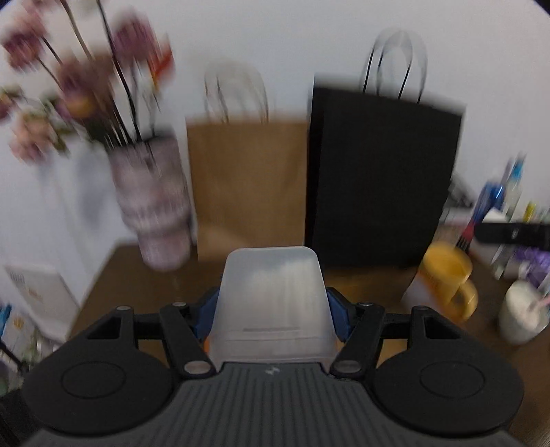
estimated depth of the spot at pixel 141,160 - 33.6 centimeters
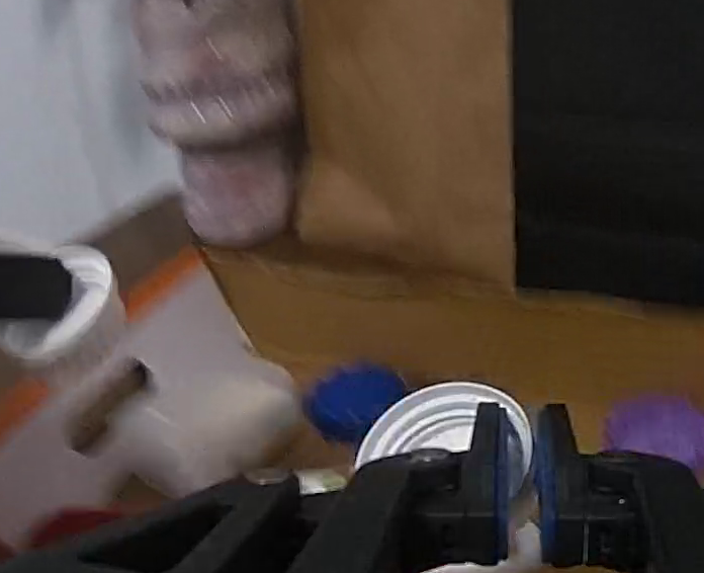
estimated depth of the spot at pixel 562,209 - 44.4 centimeters
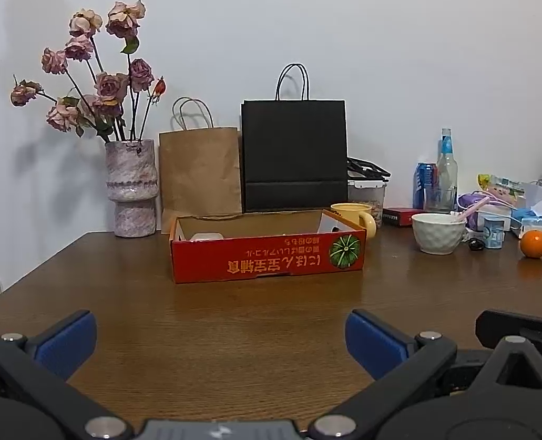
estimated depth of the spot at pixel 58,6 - 89.1 centimeters
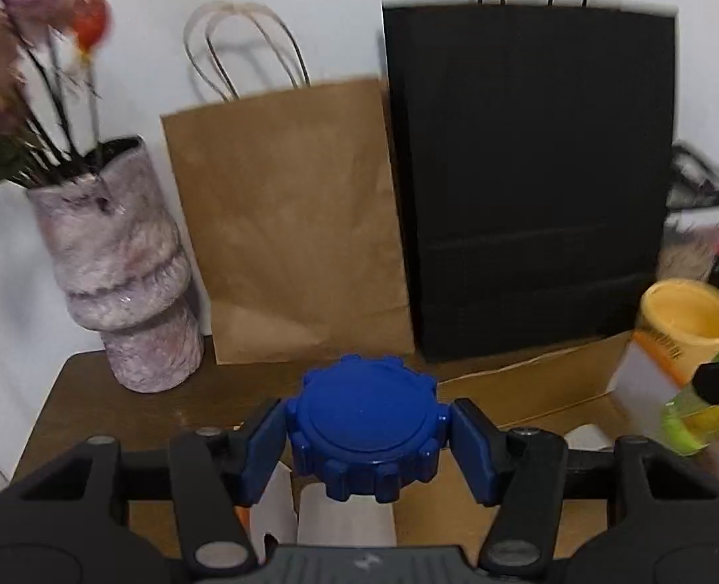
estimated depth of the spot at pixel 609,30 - 33.0 centimeters
